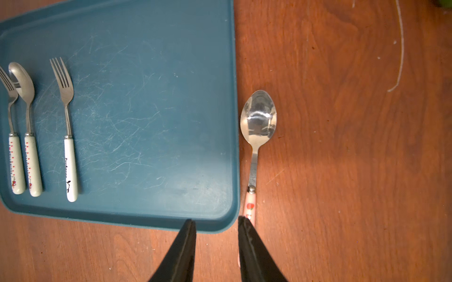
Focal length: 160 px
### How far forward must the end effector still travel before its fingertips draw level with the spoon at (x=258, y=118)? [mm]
83 mm more.

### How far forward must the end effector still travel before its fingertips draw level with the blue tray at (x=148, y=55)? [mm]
146 mm more.

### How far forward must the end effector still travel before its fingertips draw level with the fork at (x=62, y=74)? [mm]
162 mm more.

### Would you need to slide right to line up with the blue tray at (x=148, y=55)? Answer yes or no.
no

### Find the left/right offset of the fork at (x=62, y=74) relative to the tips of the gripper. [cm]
About 21.4 cm left, I think.

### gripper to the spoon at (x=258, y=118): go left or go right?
Right, judging by the image.

